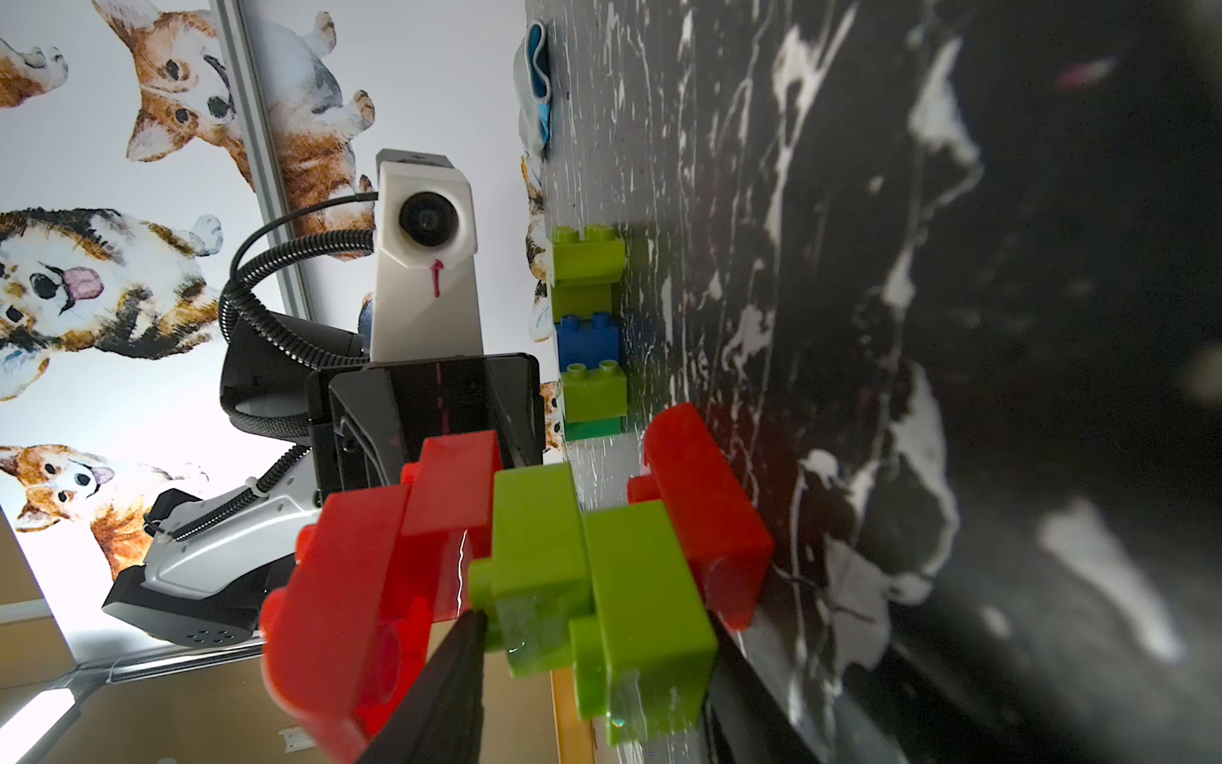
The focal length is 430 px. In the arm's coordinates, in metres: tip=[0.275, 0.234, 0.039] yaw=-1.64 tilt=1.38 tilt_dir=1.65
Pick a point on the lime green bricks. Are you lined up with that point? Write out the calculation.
Lime green bricks: pixel (616, 594)
Going straight down, the gripper lands at: (596, 632)
Error right in the picture ≈ 0.007 m
Error up in the picture ≈ 0.024 m
Picture right, in the arm's axes = (cos(yaw), sin(yaw)) = (cos(-1.64), sin(-1.64)) = (-0.069, -0.998)
Picture up, in the arm's axes = (-sin(yaw), cos(yaw)) = (0.998, -0.069)
Move = error right × picture right + error up × picture up = 0.007 × (-0.069, -0.998) + 0.024 × (0.998, -0.069) = (0.023, -0.009) m
Goal = tip + move = (0.275, 0.234) + (0.023, -0.009) = (0.298, 0.225) m
Length of the move = √(0.023² + (-0.009)²) = 0.025 m
Lined up (within 0.02 m)? 0.025 ≥ 0.02, so no
